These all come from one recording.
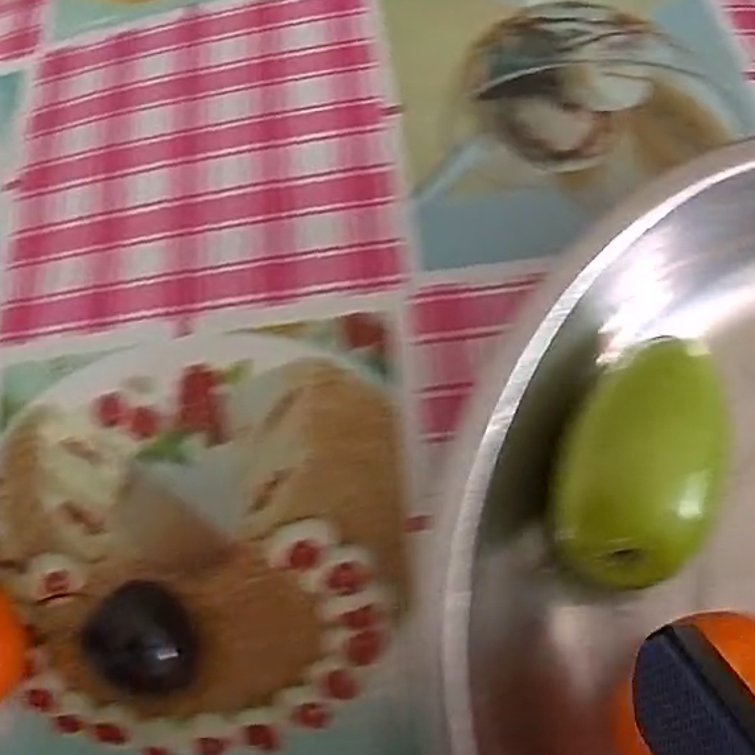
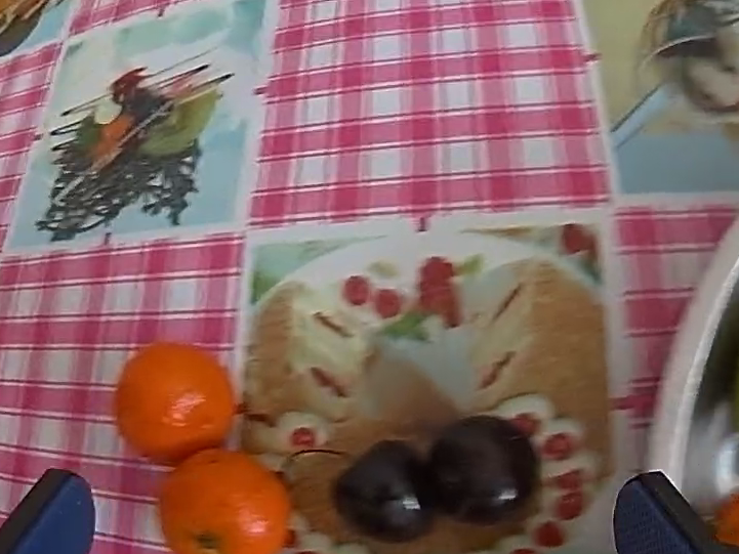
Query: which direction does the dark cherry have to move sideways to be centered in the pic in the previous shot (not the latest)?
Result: right
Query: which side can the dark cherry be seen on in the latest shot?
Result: right
